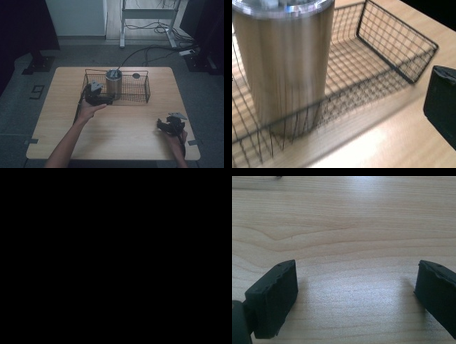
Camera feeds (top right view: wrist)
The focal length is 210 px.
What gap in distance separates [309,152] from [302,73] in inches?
4.74

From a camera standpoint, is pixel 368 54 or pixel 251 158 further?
pixel 368 54

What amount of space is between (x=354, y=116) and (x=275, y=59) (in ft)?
0.565

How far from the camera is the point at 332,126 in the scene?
0.293 metres

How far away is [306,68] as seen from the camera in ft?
0.612

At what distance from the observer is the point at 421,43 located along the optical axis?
0.457 metres

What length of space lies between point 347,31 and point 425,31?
0.173 metres

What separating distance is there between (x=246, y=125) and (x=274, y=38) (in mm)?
169

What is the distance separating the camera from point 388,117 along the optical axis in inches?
12.60

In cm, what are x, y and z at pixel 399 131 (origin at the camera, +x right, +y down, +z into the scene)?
(7.5, 6.5, 30.8)

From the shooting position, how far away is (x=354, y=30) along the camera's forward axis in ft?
1.479

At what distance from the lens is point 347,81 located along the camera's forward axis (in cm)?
35.5

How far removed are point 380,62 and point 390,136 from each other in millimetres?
149

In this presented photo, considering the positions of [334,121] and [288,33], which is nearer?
[288,33]

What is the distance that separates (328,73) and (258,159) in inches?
6.85

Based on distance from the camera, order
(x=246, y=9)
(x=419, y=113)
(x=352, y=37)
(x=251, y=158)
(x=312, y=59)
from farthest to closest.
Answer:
(x=352, y=37), (x=419, y=113), (x=251, y=158), (x=312, y=59), (x=246, y=9)

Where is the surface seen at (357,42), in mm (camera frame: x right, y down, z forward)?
(25, -83, 427)

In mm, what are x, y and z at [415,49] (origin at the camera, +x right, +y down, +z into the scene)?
(138, -69, 441)

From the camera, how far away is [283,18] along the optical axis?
14.2 centimetres

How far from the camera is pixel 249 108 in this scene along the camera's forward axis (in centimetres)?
28.8

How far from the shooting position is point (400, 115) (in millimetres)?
326

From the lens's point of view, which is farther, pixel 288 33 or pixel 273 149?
pixel 273 149

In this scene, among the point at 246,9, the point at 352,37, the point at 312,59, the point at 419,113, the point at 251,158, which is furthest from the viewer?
the point at 352,37
